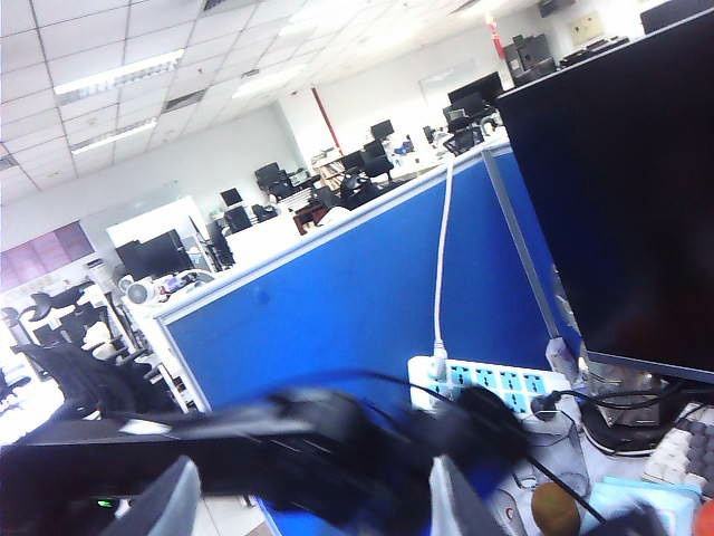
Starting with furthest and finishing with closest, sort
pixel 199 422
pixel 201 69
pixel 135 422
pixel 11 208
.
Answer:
1. pixel 11 208
2. pixel 201 69
3. pixel 135 422
4. pixel 199 422

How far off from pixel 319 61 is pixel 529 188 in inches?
239.23

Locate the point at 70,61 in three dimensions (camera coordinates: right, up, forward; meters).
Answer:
(-2.064, 1.440, 3.589)

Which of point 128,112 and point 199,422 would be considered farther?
point 128,112

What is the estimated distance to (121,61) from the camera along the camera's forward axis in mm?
3959

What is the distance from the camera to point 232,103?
6272 mm

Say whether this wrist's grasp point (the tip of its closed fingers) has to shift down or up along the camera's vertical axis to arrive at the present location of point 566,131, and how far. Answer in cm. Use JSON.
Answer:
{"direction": "up", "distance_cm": 17.9}

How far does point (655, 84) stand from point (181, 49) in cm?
453.8

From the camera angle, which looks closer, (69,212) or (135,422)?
(135,422)

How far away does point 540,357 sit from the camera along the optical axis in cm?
94.4

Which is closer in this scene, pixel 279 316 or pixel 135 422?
pixel 135 422

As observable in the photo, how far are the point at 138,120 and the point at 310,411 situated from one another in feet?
19.455

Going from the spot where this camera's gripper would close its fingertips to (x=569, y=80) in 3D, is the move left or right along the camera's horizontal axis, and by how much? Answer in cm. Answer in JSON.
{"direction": "right", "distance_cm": 21.3}

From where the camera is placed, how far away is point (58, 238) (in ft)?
18.559

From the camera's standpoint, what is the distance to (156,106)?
17.550 ft

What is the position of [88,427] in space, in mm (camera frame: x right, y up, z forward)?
(-209, -122, 387)

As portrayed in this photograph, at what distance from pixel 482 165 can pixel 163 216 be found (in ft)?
18.126

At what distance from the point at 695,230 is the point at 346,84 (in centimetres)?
623.4

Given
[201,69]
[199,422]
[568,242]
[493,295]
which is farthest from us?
[201,69]

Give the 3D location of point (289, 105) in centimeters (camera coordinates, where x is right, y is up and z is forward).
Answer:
(-91.0, 197.4, 624.3)

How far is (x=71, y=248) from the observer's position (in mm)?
5690

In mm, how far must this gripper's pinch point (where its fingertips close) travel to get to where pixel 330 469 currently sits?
210

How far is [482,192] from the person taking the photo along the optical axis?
876 mm

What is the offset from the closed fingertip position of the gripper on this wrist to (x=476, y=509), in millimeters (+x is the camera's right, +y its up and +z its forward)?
(27, -3, -13)

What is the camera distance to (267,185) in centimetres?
603.4

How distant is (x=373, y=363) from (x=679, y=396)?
42.8 centimetres

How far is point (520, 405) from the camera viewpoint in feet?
2.599
